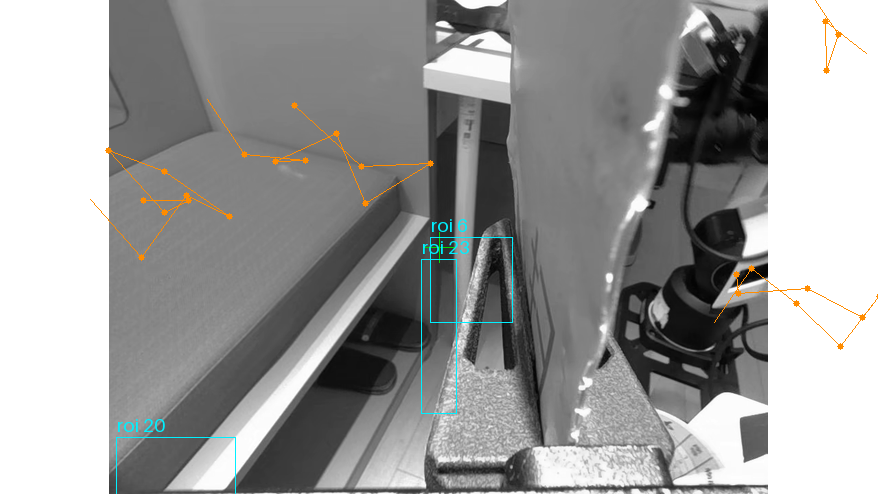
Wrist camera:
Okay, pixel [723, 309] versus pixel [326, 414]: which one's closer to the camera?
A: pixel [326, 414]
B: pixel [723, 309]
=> B: pixel [723, 309]
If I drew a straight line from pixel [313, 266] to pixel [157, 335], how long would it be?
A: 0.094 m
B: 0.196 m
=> B: 0.196 m
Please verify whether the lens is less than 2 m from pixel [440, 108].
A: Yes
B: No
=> A: Yes
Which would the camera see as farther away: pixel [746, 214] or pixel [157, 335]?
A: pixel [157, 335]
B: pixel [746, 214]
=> A: pixel [157, 335]
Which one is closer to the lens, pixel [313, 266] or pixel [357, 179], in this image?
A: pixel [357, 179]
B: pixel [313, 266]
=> B: pixel [313, 266]
